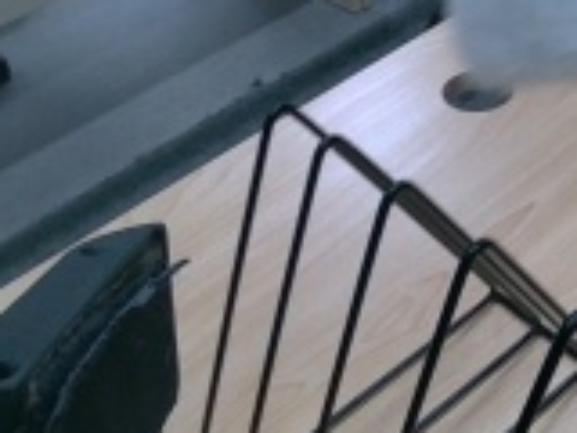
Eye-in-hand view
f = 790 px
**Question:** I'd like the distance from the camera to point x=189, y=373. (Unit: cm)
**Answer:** 41.0cm

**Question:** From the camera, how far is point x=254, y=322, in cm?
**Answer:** 42.6cm

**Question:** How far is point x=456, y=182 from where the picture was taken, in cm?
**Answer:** 47.2cm

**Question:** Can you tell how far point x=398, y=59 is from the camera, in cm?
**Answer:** 58.3cm

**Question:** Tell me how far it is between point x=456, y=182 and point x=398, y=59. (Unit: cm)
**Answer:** 14.8cm

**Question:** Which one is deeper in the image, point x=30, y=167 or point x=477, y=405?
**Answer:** point x=30, y=167

